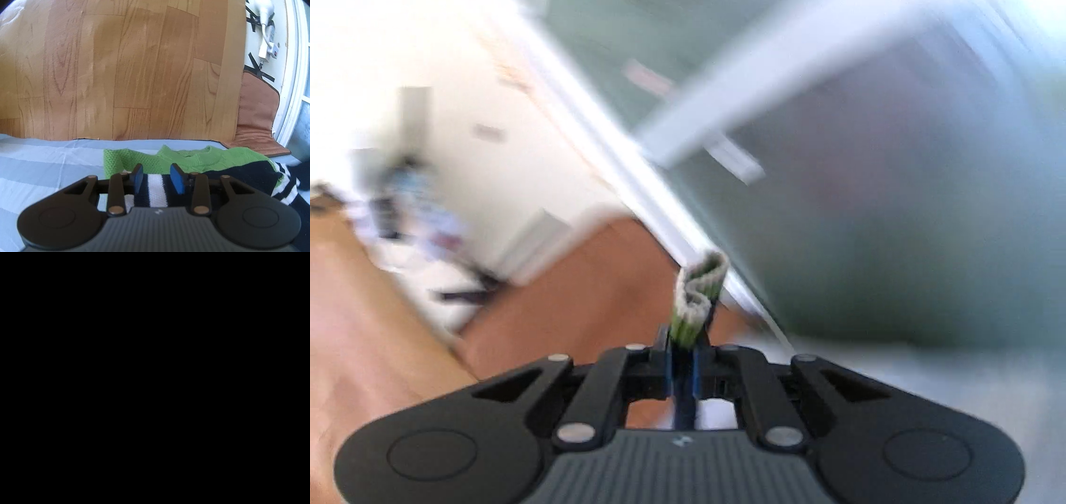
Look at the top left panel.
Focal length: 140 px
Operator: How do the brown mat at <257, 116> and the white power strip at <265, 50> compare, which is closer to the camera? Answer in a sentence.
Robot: Looking at the brown mat at <257, 116> and the white power strip at <265, 50>, the camera sits closer to the white power strip.
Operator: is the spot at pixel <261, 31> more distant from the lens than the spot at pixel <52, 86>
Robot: yes
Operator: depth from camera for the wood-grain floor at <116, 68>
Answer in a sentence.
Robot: The camera is separated from the wood-grain floor at <116, 68> by 27.8 cm.
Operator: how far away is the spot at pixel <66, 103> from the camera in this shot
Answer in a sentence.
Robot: The spot at pixel <66, 103> is at a depth of 27.5 cm.
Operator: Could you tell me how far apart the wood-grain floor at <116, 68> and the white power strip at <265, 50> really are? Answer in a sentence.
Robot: The wood-grain floor at <116, 68> and the white power strip at <265, 50> sit about 47.6 cm from each other.
